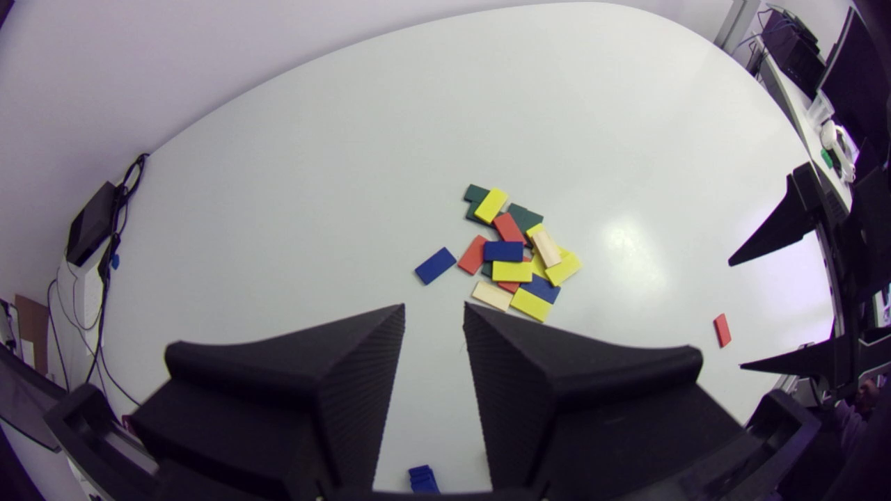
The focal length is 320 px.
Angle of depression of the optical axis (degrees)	71°
